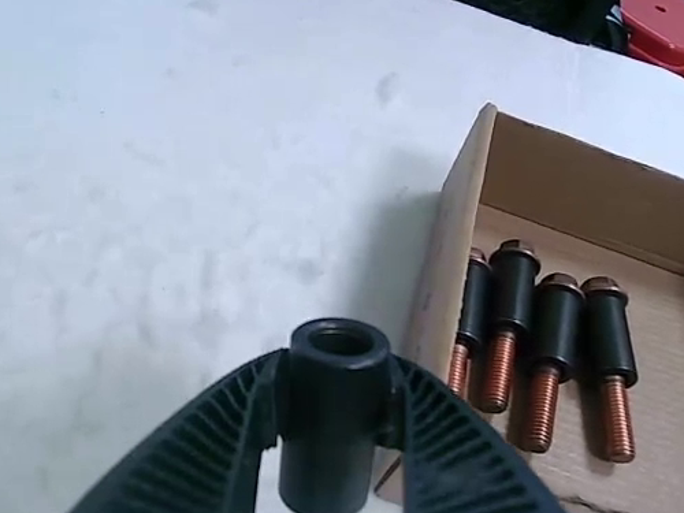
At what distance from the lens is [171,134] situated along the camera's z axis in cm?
27.2

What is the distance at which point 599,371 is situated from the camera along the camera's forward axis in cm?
22.8

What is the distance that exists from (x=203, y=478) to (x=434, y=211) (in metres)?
0.20

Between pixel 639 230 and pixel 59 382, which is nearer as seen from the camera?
pixel 59 382

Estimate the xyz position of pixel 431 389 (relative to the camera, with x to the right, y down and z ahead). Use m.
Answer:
(0.017, 0.025, 0.117)

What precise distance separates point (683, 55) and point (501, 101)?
1.09 m

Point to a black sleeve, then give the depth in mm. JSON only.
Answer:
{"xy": [334, 426], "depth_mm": 121}

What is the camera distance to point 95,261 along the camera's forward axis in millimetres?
222

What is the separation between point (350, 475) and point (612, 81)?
35.3cm

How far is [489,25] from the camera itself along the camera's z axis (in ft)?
1.32

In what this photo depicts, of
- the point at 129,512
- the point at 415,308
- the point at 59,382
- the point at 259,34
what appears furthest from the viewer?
the point at 259,34

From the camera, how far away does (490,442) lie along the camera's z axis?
0.324 ft

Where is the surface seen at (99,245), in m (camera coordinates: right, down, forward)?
(-0.088, -0.004, 0.227)

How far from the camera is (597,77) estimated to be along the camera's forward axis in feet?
1.29

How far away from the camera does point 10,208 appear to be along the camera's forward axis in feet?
0.75

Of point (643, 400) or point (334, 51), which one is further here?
point (334, 51)

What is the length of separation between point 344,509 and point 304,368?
0.114 feet

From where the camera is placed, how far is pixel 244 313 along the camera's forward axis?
0.727 feet
